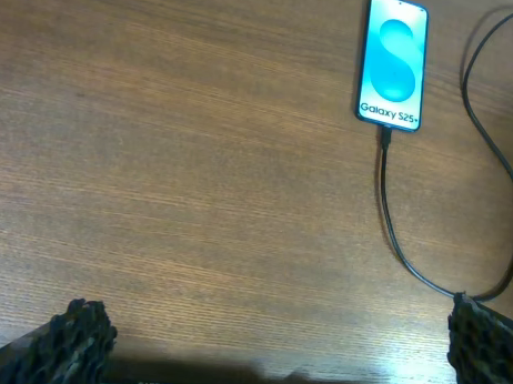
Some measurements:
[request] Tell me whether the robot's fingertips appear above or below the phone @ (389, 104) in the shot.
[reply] below
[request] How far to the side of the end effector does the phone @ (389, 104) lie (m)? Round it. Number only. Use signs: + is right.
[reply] 0.12
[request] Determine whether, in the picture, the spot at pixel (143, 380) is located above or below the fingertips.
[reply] below
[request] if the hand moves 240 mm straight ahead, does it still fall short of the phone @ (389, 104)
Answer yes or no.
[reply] yes
